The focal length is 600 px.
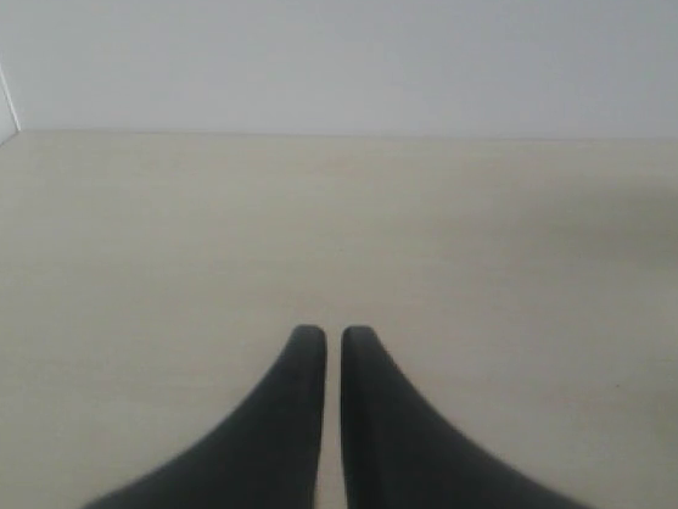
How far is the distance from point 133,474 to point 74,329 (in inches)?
5.59

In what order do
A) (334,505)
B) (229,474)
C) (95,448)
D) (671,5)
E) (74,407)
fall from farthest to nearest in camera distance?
(671,5) > (74,407) > (95,448) > (334,505) > (229,474)

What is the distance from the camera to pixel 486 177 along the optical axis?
603 millimetres

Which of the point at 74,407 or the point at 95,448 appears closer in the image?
the point at 95,448

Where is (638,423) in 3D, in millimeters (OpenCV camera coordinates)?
(168, 94, 343)

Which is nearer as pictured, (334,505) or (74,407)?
(334,505)

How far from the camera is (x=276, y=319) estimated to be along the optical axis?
430 mm

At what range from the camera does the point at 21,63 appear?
27.12 inches

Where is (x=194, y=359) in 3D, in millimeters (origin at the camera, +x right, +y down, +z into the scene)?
(-95, 69, 399)

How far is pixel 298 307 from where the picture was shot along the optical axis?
0.439 metres

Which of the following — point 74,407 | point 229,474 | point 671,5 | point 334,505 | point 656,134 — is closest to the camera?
point 229,474

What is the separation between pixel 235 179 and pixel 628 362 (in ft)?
1.310

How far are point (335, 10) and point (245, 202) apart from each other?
22.5cm

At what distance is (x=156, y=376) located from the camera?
15.28 inches

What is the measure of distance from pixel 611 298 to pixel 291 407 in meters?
0.405

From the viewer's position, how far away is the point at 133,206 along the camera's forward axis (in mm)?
575

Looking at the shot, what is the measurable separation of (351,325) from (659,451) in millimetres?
194

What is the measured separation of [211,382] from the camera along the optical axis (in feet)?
1.251

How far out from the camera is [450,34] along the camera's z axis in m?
0.618

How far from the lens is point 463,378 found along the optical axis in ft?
1.235

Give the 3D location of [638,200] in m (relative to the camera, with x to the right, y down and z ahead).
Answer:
(0.275, -0.050, 0.552)

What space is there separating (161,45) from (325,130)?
0.203 m

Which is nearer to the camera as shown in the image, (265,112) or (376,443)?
(376,443)
